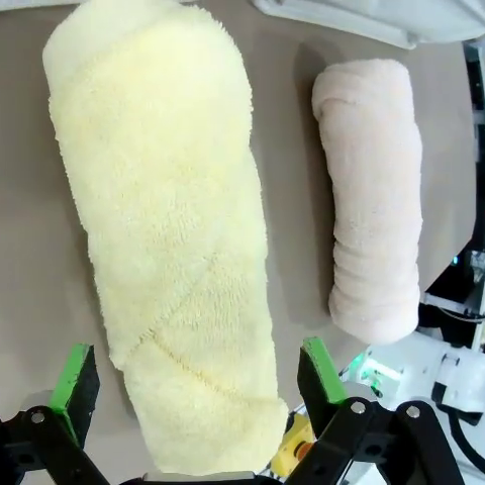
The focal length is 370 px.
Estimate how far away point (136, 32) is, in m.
0.105
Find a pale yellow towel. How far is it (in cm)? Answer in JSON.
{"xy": [172, 231], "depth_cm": 12.7}
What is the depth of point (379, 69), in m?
0.194
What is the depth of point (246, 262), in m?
0.143
